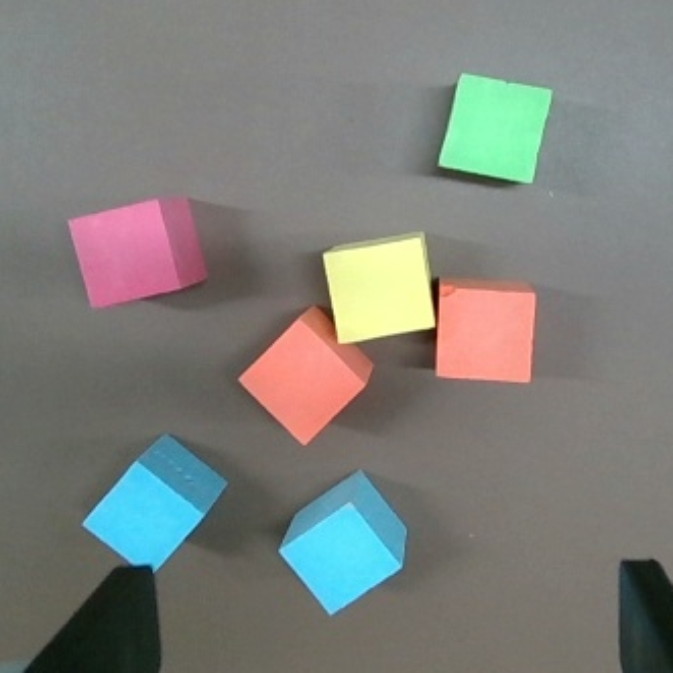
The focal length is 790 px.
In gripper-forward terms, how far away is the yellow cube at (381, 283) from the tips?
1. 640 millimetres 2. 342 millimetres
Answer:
2
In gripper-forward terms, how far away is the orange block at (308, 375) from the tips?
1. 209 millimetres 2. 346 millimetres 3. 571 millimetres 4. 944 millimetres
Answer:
2
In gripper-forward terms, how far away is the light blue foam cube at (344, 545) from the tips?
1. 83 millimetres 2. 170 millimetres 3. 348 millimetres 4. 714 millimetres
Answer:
3
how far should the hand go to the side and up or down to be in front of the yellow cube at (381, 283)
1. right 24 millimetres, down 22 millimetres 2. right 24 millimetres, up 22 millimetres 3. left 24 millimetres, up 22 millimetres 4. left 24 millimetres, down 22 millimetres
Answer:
3
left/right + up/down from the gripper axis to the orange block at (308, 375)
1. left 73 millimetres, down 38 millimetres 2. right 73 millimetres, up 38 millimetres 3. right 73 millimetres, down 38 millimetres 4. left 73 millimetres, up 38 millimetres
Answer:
1
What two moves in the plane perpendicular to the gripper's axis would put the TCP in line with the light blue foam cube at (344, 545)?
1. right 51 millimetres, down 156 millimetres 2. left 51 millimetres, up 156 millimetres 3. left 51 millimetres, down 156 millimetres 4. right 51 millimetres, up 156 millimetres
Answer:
3
